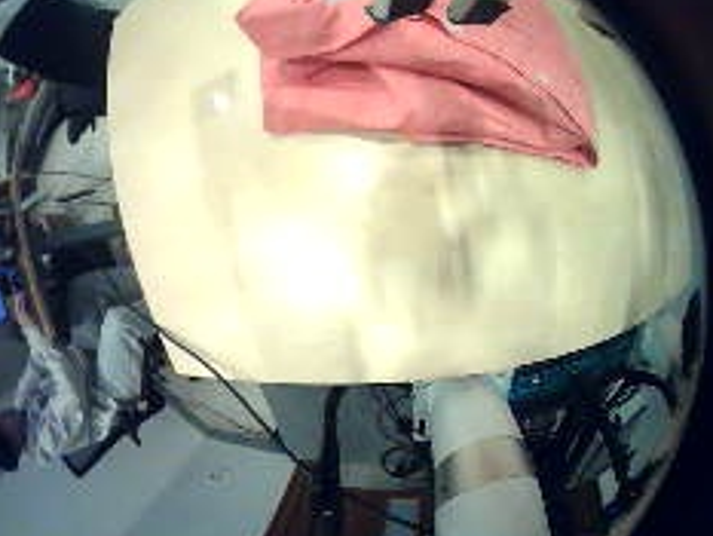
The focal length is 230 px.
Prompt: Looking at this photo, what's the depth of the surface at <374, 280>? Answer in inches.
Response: Seen from the camera, the surface at <374, 280> lies at a depth of 8.5 inches.

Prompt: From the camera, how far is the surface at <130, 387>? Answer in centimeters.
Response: The camera is separated from the surface at <130, 387> by 56.8 centimeters.

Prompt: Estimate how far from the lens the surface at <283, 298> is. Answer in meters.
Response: The z-distance from the camera to the surface at <283, 298> is 0.230 meters.

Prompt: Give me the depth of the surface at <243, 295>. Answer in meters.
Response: The distance between the lens and the surface at <243, 295> is 0.233 meters.

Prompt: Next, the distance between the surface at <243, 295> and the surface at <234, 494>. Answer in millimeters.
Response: The estimated distance from the surface at <234, 494> to the surface at <243, 295> is 1608 millimeters.

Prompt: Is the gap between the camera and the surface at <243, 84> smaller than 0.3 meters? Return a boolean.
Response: True

